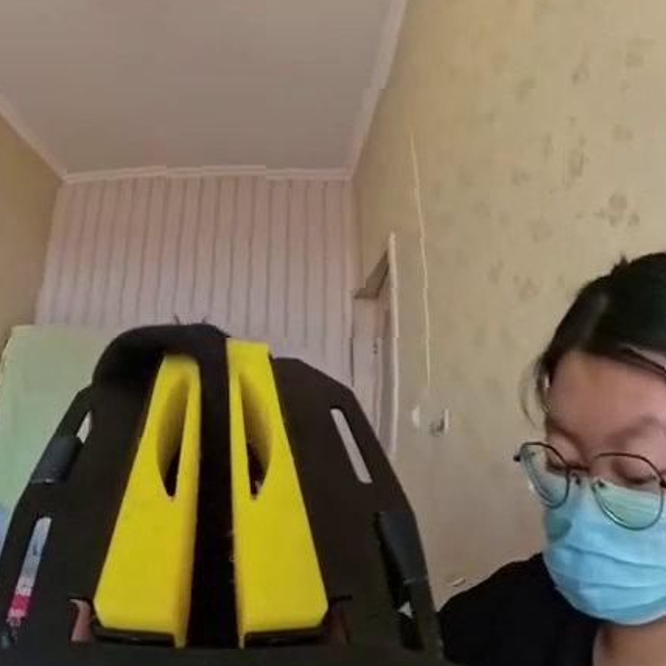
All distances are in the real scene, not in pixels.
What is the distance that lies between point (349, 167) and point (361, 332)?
146.2cm

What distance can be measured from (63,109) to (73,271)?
1387mm

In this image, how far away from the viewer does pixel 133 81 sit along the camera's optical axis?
8.111 ft

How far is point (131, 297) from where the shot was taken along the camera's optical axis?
332.9 centimetres

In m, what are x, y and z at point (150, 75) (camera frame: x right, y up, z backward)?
(-1.111, 1.727, -2.442)

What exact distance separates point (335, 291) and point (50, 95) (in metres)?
2.689

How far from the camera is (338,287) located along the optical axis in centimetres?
366.2

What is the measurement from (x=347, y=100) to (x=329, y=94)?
0.496 feet

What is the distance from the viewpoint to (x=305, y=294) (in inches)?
141.74

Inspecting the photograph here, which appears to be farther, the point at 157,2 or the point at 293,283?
the point at 293,283

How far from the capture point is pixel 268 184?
3780 mm

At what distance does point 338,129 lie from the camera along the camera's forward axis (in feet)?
10.561

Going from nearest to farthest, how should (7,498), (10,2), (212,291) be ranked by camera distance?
(10,2), (7,498), (212,291)

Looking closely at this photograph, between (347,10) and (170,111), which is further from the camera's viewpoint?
(170,111)

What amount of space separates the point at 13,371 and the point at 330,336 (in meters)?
2.484

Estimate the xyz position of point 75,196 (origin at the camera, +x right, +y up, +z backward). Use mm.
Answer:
(-2322, 1311, -3480)

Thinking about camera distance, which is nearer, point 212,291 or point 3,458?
point 3,458

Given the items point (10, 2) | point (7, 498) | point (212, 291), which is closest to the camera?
point (10, 2)

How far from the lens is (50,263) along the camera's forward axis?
3292mm

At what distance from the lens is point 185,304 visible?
11.143 feet

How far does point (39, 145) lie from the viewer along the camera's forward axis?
296.0 centimetres

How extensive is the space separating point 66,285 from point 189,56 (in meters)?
2.165

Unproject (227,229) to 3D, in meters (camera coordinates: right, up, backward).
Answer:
(-0.872, 0.890, -3.618)
